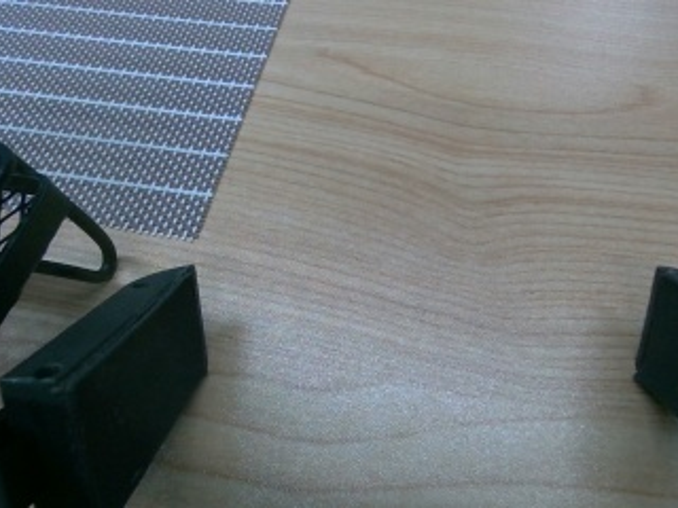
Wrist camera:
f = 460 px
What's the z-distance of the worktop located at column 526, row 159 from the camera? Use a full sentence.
The worktop located at column 526, row 159 is at a depth of 4.6 in.
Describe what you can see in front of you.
A light wood-grain surface fills most of the view, with a grey woven mat with pale stripes at the upper left. Part of a black object with a looped piece and some mesh shows at the left edge. My two dark gripper fingers are visible at the lower left and the right edge.
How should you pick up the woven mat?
Pinch it gently by an edge or corner and lift slowly, since it is thin and lies flat.
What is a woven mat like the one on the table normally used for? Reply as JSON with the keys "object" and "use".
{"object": "woven mat", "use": "protecting a table surface under dishes or other items"}
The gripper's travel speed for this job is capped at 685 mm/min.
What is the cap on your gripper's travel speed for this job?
685 mm/min
